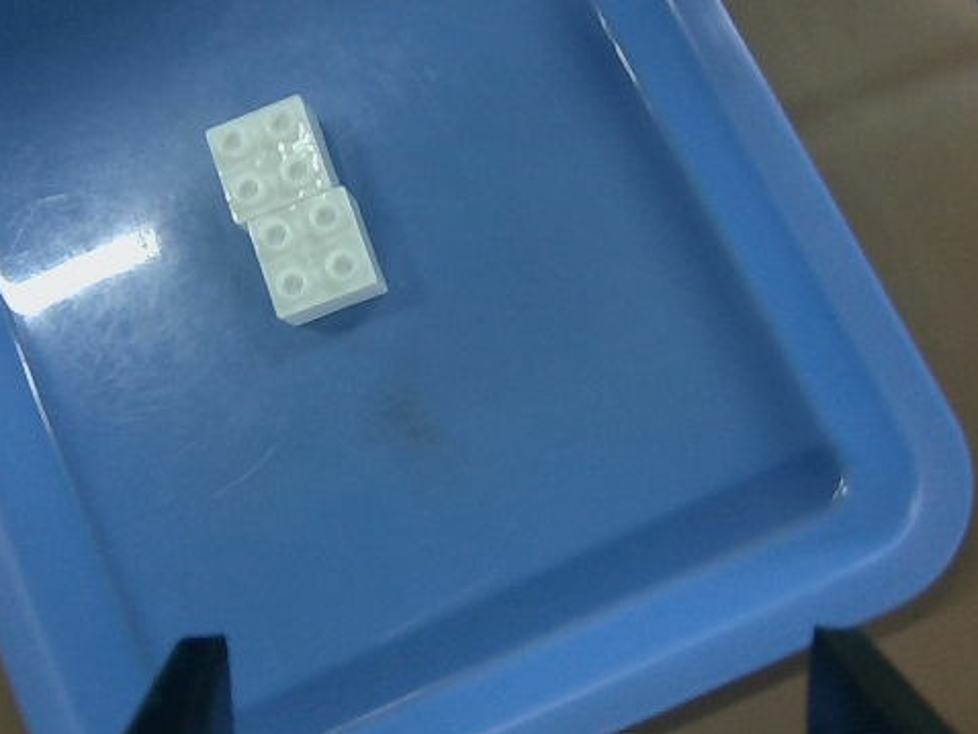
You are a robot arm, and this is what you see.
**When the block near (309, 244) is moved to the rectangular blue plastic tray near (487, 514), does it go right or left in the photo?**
Right

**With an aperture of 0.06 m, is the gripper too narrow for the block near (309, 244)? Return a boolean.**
False

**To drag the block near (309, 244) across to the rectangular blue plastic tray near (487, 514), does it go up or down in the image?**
Down

